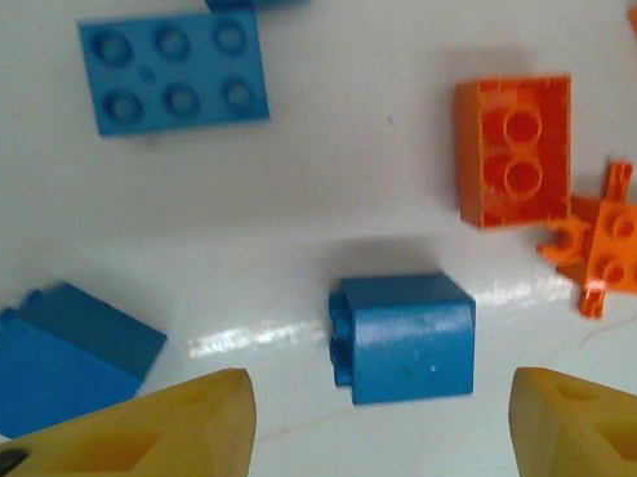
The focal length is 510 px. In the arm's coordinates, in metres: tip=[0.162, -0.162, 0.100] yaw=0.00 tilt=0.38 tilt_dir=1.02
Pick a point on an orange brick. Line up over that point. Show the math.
Orange brick: pixel (515, 119)
Going straight down, the gripper lands at: (329, 274)
Gap right in the image ≈ 0.058 m
Gap up in the image ≈ 0.052 m
Image right, in the arm's axes = (cos(yaw), sin(yaw)) = (cos(0.00), sin(0.00)) = (1.000, 0.000)
Image up, in the arm's axes = (-sin(yaw), cos(yaw)) = (0.000, 1.000)
Move = gap right × image right + gap up × image up = 0.058 × (1.000, 0.000) + 0.052 × (0.000, 1.000) = (0.058, 0.052) m
New position = tip + move = (0.162, -0.162) + (0.058, 0.052) = (0.220, -0.110) m
Length of the move = √(0.058² + 0.052²) = 0.078 m
Lined up to begin with (within 0.02 m)? 0.078 ≥ 0.02, so no
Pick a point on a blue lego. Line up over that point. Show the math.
Blue lego: pixel (402, 344)
Going straight down, the gripper lands at: (329, 274)
Gap right in the image ≈ 0.018 m
Gap up in the image ≈ -0.015 m
Image right, in the arm's axes = (cos(yaw), sin(yaw)) = (cos(0.00), sin(0.00)) = (1.000, 0.000)
Image up, in the arm's axes = (-sin(yaw), cos(yaw)) = (0.000, 1.000)
Move = gap right × image right + gap up × image up = 0.018 × (1.000, 0.000) + (-0.015) × (0.000, 1.000) = (0.018, -0.015) m
New position = tip + move = (0.162, -0.162) + (0.018, -0.015) = (0.180, -0.177) m
Length of the move = √(0.018² + (-0.015)²) = 0.023 m
Lined up to begin with (within 0.02 m)? 0.023 ≥ 0.02, so no
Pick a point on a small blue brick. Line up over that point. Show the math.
Small blue brick: pixel (35, 380)
Going straight down, the gripper lands at: (329, 274)
Gap right in the image ≈ -0.084 m
Gap up in the image ≈ -0.017 m
Image right, in the arm's axes = (cos(yaw), sin(yaw)) = (cos(0.00), sin(0.00)) = (1.000, 0.000)
Image up, in the arm's axes = (-sin(yaw), cos(yaw)) = (0.000, 1.000)
Move = gap right × image right + gap up × image up = -0.084 × (1.000, 0.000) + (-0.017) × (0.000, 1.000) = (-0.084, -0.017) m
New position = tip + move = (0.162, -0.162) + (-0.084, -0.017) = (0.078, -0.179) m
Length of the move = √((-0.084)² + (-0.017)²) = 0.086 m
Lined up to begin with (within 0.02 m)? 0.086 ≥ 0.02, so no
